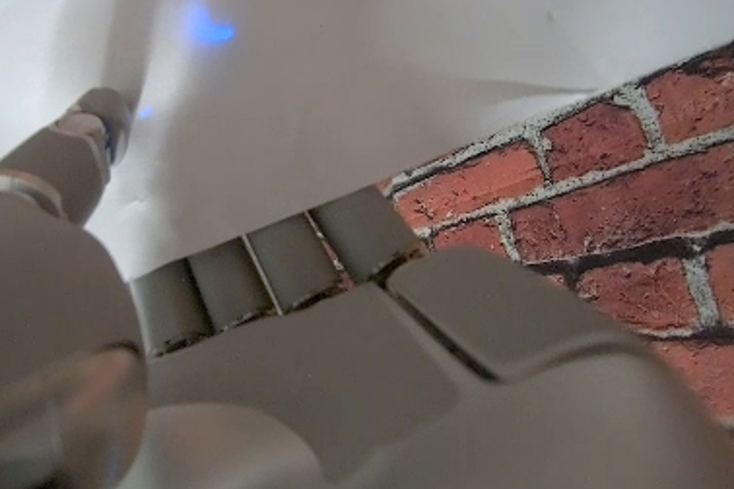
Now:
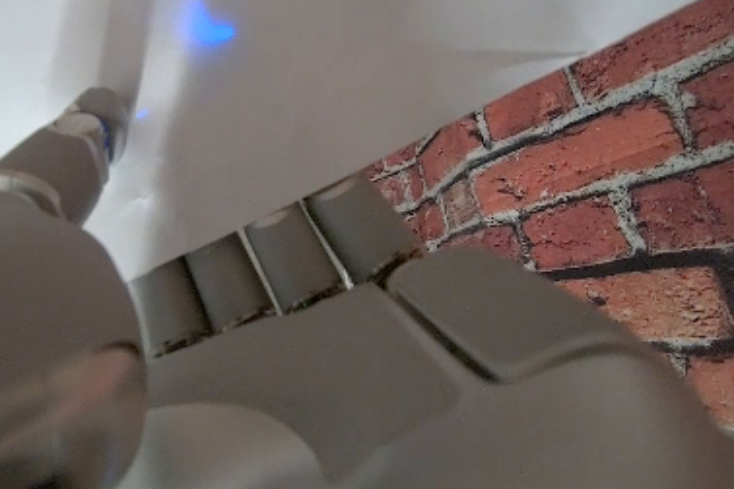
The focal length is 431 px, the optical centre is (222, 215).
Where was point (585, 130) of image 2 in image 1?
[479, 164]
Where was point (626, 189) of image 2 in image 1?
[507, 212]
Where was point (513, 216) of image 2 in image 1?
[426, 232]
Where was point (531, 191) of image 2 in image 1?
[439, 212]
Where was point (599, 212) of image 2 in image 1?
[488, 230]
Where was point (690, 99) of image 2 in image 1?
[547, 144]
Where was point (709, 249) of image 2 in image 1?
[561, 260]
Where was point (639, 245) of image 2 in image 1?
[516, 257]
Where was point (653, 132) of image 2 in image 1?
[524, 168]
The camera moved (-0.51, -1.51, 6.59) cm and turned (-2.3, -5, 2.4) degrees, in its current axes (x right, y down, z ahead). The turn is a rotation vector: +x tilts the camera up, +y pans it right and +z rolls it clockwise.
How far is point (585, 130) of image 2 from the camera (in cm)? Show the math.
In image 1: (479, 164)
Lens distortion: small, but non-square pixels can throw off triangulation
Estimated depth ≈ 42.5 cm
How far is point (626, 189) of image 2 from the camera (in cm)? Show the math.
In image 1: (507, 212)
Lens distortion: small
Without the rotation = (507, 212) rotated by (2.3, 5, -2.4) degrees = (564, 180)
Disparity in x = 564 - 626 = -62 px
Pixels from centre = 564 - 222 = 342 px
Depth = (focal length × move right - pixels from centre × move ahead) / disparity = (431 × (-0.51) - 342 × 6.59) / (-62) = (-219.81 - 2253.78) / (-62) = -2473.59 / (-62) = 39.9 cm
